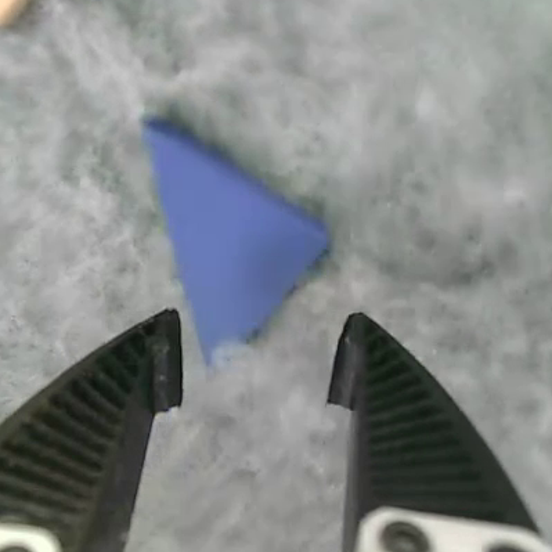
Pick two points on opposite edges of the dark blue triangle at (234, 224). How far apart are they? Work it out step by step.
Actual span ≈ 3.0 cm
Opposite edges: (172, 243), (298, 205)
Span in pixels = √((298 - 172)² + (243 - 205)²) = 132 px
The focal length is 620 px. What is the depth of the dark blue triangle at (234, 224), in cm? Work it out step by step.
Depth = focal length × actual span / span in pixels = 620 × 3.0 / 132 = 14.1 cm
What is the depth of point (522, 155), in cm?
12.9
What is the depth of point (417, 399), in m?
0.102
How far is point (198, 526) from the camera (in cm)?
19.3
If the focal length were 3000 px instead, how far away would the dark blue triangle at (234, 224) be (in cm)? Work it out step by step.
Depth = focal length × actual span / span in pixels = 3000 × 3.0 / 132 = 68.2 cm
